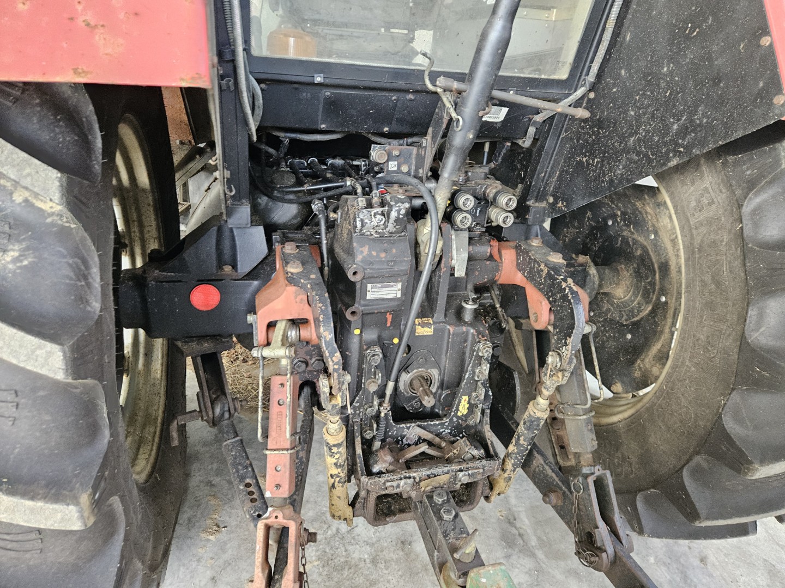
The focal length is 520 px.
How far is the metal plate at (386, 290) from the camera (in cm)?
140.0
